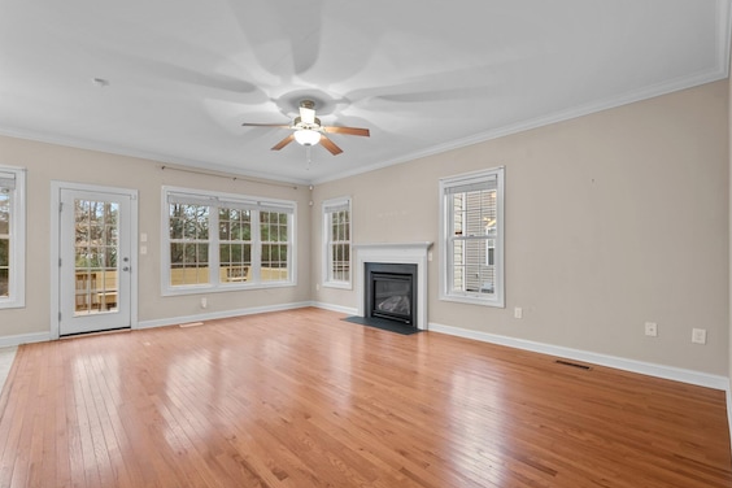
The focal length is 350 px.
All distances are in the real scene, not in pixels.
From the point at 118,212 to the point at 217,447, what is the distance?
439 centimetres

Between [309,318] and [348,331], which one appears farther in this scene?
[309,318]

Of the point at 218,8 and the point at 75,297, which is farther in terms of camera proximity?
the point at 75,297

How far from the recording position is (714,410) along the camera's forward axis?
2.68 meters

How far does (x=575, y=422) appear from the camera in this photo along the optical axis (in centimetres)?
248

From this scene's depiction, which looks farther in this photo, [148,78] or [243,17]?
[148,78]

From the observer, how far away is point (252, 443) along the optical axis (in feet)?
7.00

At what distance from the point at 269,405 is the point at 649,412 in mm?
2819

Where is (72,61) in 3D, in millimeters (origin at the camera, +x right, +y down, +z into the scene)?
(-2371, -1467, 2750)

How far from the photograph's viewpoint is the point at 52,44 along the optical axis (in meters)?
2.54

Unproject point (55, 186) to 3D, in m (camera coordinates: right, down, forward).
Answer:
(-4.14, -0.77, 4.51)

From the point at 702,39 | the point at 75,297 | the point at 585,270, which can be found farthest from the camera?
the point at 75,297

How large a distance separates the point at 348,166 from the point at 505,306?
3.51 m

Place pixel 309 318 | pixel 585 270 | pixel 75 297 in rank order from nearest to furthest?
pixel 585 270 → pixel 75 297 → pixel 309 318

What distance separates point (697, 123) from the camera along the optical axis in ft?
10.6

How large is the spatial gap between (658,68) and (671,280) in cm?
185

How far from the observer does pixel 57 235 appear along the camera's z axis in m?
4.52

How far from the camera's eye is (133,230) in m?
5.14

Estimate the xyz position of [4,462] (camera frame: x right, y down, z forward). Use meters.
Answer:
(-2.02, 1.22, 1.86)

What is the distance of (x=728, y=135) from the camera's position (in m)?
3.06

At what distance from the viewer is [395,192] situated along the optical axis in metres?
5.84

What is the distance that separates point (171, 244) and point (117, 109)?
2412 mm

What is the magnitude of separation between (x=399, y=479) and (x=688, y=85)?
13.2 feet
